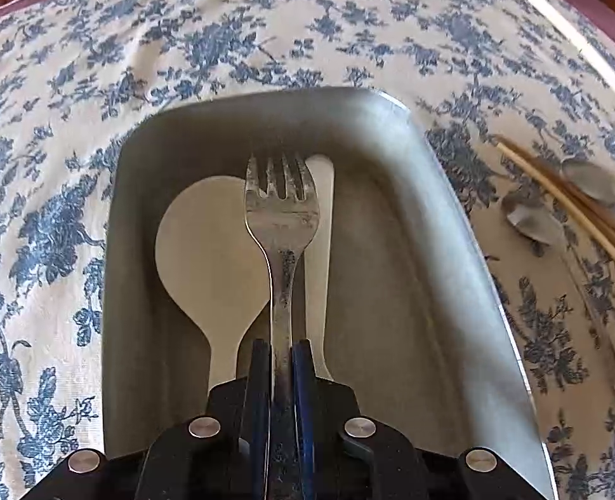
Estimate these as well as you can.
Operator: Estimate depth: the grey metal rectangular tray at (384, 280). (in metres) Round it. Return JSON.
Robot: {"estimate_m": 0.17}
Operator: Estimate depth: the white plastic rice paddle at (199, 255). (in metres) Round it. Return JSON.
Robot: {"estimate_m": 0.15}
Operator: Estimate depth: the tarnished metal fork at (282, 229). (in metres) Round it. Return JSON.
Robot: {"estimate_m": 0.14}
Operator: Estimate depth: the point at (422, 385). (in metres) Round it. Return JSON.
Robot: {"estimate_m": 0.15}
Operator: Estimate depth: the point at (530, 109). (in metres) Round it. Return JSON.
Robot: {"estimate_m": 0.25}
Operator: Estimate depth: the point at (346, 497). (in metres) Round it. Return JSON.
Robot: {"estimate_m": 0.07}
